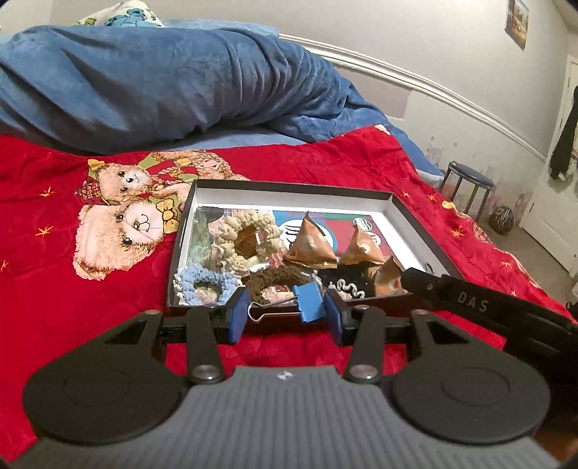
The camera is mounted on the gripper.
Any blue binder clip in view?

yes

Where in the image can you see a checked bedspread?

no checked bedspread in this image

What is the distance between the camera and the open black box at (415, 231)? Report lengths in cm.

37.5

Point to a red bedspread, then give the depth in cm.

(325, 170), 56.6 cm

